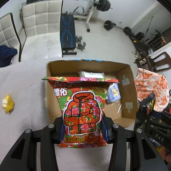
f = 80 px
how far away is point <76, 143> from the camera in this shot
[centimetres] Round it. Just the number.
Answer: 9
How long would a straight line from the red floral wipes pack near <81, 105> to the open cardboard box near <125, 73> be? [centimetres] Round it. Just the number.
Answer: 33
Depth to the red floral wipes pack near <81, 105>, please. [centimetres] Round it. Just the number.
Answer: 9
does the open cardboard box near <125, 73> sit closer to the lens than the weight bench near <67, 35> does
Answer: yes
